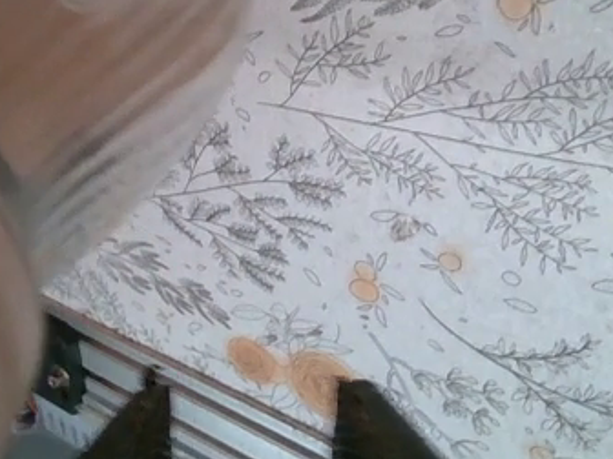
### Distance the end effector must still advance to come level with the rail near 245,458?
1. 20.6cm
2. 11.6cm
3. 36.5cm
1

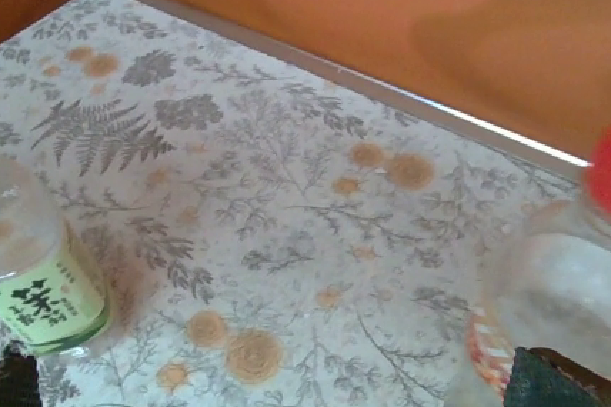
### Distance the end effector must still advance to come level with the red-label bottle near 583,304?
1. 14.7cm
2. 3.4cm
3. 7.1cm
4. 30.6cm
3

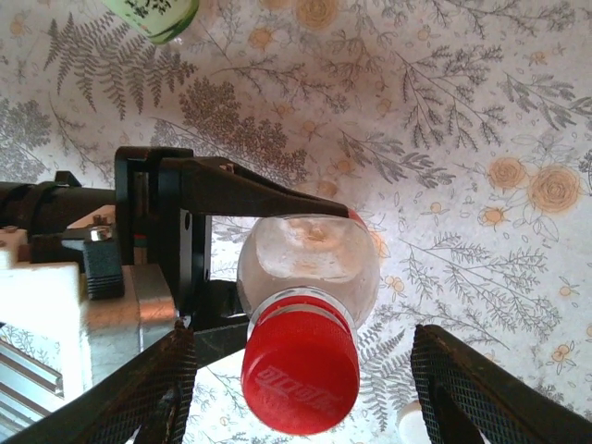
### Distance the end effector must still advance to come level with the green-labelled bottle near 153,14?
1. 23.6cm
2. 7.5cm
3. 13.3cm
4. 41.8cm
1

